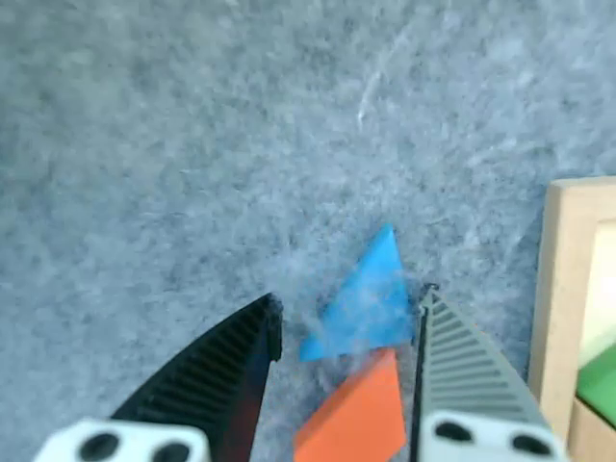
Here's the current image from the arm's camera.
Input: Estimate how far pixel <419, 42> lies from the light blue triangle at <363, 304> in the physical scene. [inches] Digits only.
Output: 2.7
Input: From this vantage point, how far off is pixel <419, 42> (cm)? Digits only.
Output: 10.5
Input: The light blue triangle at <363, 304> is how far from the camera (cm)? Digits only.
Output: 12.4
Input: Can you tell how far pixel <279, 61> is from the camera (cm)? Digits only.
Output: 10.8
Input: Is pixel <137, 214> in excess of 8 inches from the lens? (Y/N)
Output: N
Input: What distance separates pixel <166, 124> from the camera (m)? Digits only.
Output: 0.115
